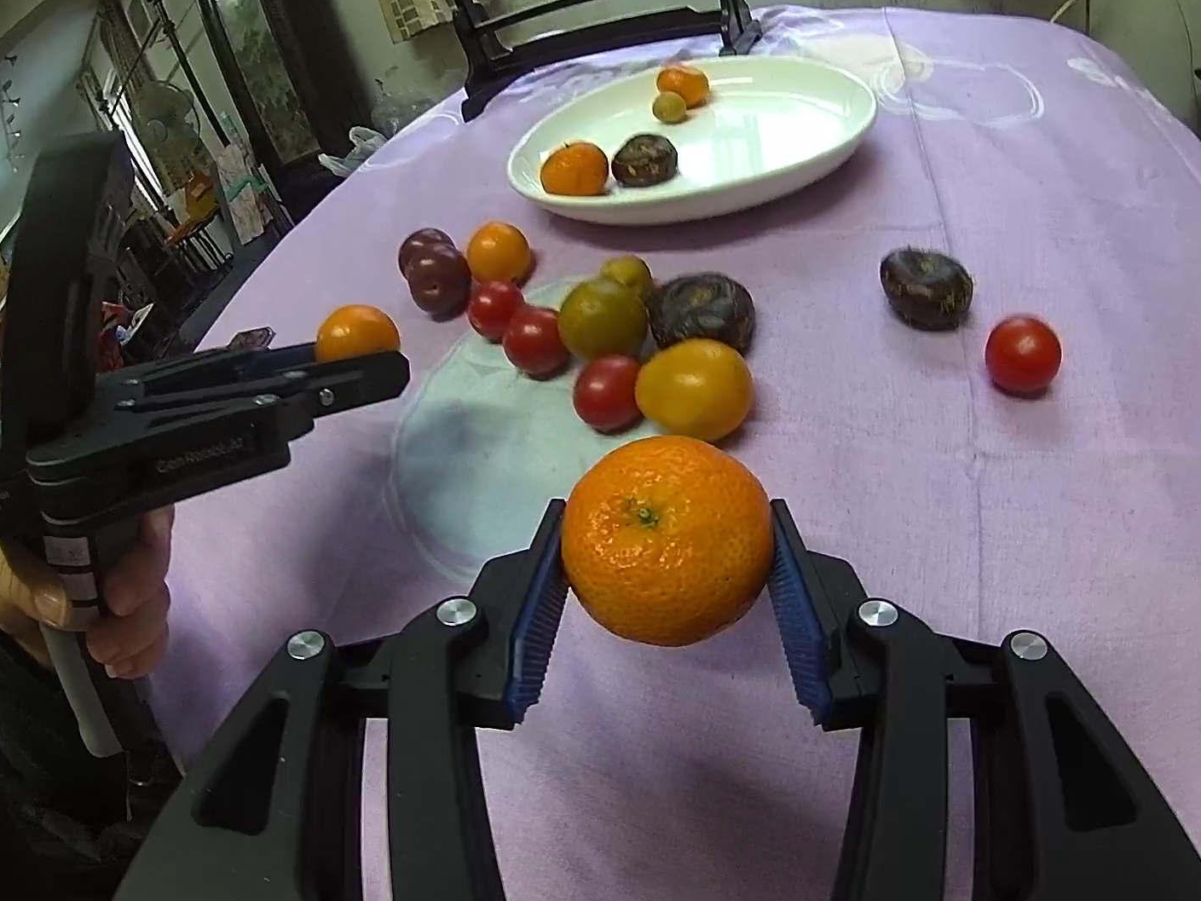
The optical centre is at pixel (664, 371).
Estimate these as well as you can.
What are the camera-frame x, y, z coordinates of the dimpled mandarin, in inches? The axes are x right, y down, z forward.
[0.0, 1.1, 3.6]

